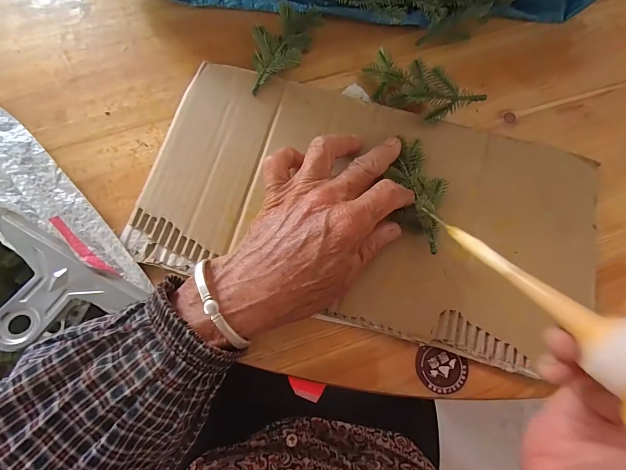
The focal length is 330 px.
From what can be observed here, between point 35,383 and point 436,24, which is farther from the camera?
point 436,24

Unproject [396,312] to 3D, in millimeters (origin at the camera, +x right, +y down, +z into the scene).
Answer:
(57, 53, 228)

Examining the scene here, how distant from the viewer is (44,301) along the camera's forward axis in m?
0.215

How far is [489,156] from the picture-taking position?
25.7 cm

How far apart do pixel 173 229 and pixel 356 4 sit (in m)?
0.240

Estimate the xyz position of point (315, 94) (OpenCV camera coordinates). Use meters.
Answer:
(0.001, -0.112, 0.263)

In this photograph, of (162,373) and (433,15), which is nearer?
(162,373)

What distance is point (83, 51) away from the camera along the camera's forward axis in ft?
0.897

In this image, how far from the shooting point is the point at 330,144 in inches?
8.48

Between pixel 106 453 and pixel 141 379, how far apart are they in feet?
0.122

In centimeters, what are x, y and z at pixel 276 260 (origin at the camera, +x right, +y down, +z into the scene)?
(-2.1, 1.4, 18.3)

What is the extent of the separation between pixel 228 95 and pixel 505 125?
0.227m

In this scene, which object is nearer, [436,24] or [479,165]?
[479,165]

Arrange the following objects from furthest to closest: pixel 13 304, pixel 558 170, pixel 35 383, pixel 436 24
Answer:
pixel 436 24
pixel 558 170
pixel 13 304
pixel 35 383

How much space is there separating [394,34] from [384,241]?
0.195 metres

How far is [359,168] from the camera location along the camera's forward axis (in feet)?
0.704

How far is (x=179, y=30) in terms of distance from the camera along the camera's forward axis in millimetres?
280

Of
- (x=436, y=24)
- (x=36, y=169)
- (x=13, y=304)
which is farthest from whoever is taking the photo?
(x=436, y=24)

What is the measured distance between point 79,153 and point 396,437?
0.423m

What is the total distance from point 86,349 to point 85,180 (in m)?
0.132

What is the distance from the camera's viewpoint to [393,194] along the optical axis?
202 mm

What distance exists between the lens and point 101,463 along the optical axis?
15.9 centimetres

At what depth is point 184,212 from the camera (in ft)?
0.766
